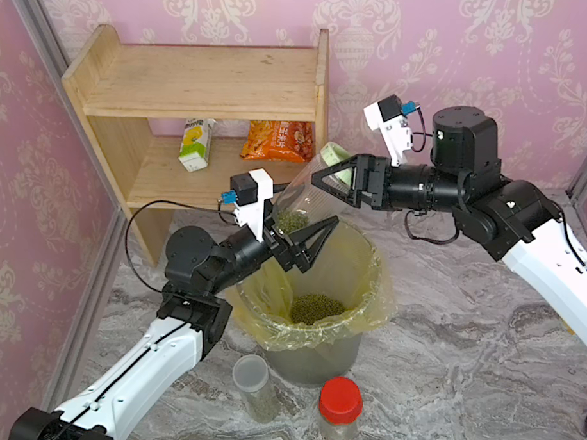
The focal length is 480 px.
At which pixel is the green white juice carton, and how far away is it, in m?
(197, 134), 0.971 m
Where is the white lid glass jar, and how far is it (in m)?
(250, 371), 0.744 m
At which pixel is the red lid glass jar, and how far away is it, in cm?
(341, 400), 76.1 cm
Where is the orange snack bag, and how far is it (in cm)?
(264, 140), 97.2 cm
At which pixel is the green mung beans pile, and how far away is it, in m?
(304, 308), 0.973 m
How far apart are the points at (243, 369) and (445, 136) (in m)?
0.467
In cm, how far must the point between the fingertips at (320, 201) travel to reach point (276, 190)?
6.6
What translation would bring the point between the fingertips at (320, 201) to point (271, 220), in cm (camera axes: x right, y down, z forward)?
-6.8, 2.8, -3.1
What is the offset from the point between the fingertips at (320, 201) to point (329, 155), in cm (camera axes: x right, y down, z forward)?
1.1, -5.5, -6.6
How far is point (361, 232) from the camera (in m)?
0.799
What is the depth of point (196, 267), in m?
0.561
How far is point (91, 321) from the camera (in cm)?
102.4
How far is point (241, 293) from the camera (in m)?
0.720
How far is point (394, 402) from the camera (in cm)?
89.0
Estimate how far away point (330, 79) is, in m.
1.008
